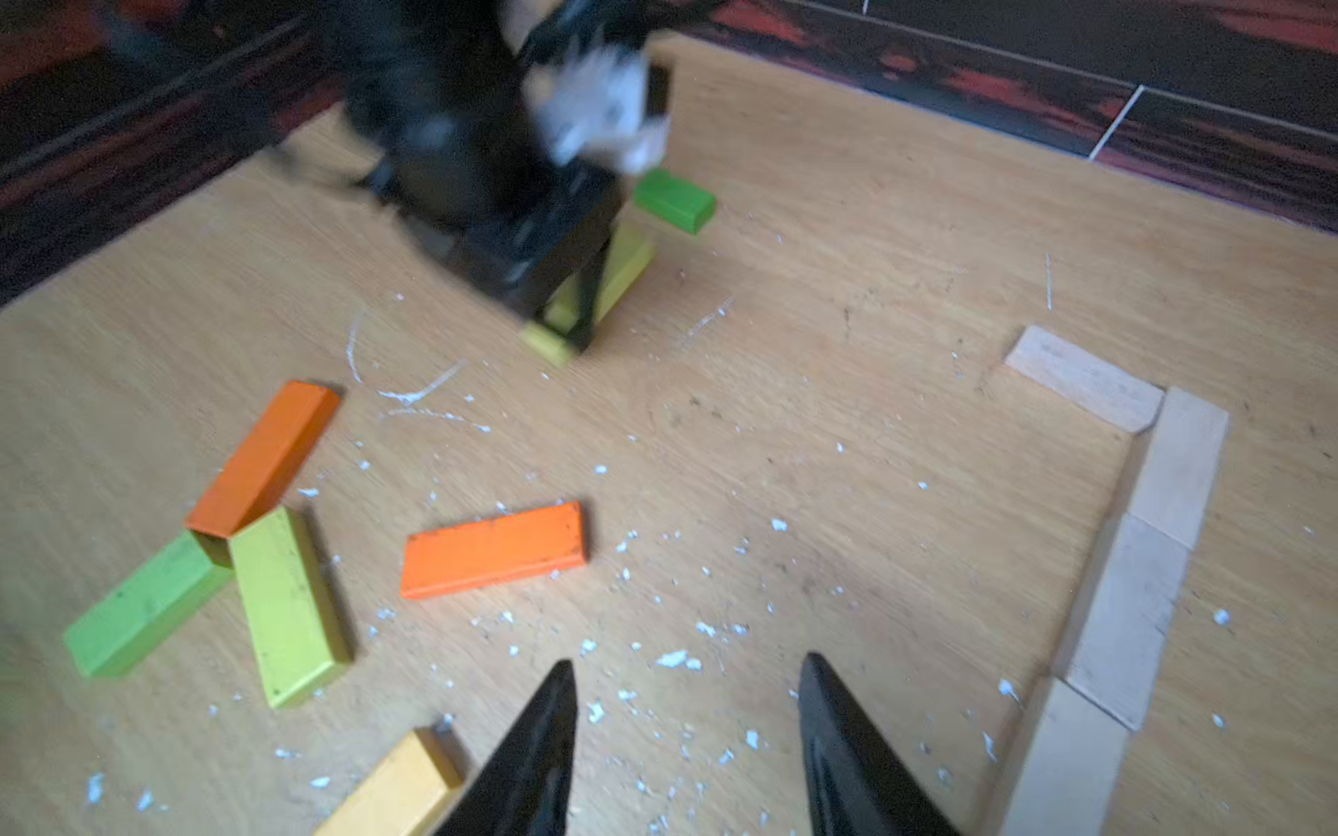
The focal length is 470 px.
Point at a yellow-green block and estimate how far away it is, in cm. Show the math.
Location: (300, 646)
Opposite edges: (257, 520), (313, 691)
Apparent size = sqrt((313 - 257)^2 + (691 - 520)^2) = 180 px
Real size: about 8.9 cm
Distance = focal length * real size / apparent size = 470 * 8.9 / 180 = 23.2 cm
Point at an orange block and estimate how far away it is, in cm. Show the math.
Location: (244, 494)
Opposite edges: (240, 445), (290, 481)
Apparent size = sqrt((290 - 240)^2 + (481 - 445)^2) = 62 px
Real size: about 3.4 cm
Distance = focal length * real size / apparent size = 470 * 3.4 / 62 = 25.8 cm
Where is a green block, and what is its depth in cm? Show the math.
Location: (150, 605)
Opposite edges: (128, 579), (171, 631)
Apparent size = sqrt((171 - 128)^2 + (631 - 579)^2) = 67 px
Real size: about 3.2 cm
Distance = focal length * real size / apparent size = 470 * 3.2 / 67 = 22.4 cm
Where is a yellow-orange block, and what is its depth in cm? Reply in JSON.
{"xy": [397, 802], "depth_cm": 18.5}
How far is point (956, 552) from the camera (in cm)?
23.9
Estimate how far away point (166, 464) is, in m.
0.276
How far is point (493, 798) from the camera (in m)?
0.062
